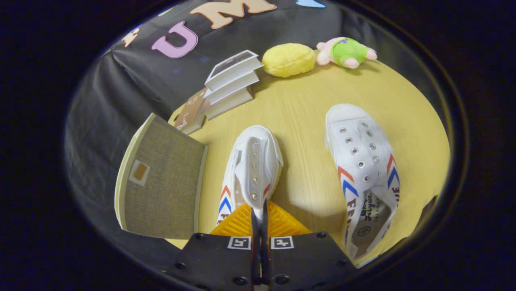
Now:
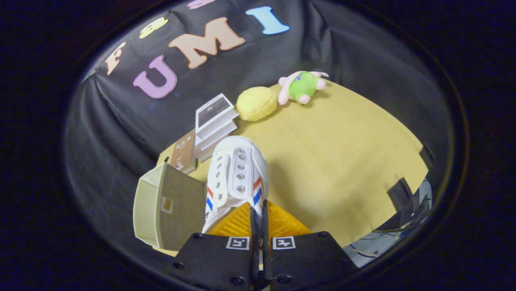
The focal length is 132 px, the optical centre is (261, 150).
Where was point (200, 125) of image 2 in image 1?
[212, 75]
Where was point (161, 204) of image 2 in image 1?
[130, 170]
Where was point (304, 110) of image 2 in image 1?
[348, 77]
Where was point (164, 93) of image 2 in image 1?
[183, 52]
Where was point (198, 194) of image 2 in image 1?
[192, 160]
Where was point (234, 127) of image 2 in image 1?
[256, 79]
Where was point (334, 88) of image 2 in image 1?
[383, 67]
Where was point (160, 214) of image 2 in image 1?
[127, 185]
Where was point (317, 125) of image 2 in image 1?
[365, 94]
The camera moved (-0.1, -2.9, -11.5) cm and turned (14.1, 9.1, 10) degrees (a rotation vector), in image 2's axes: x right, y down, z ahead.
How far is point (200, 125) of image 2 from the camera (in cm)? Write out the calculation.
Same point in image 1: (212, 75)
Lens distortion: too large to triangulate
Estimated depth ≈ 44.5 cm
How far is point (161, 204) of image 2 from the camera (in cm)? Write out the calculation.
Same point in image 1: (130, 170)
Lens distortion: too large to triangulate
Estimated depth ≈ 19.4 cm
